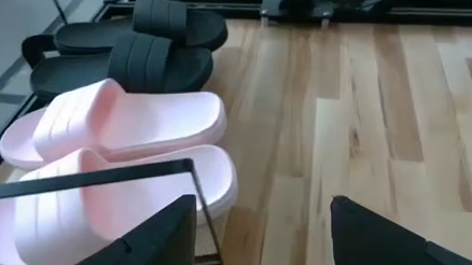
### Give me the side offset to the pink slides @ [123, 133], measured from the fingertips. I need it in cm.
13.5 cm left

### How far in the gripper's pointing direction does the pink slides @ [123, 133] lie beyond the fingertips? I need it in cm.
26.8 cm

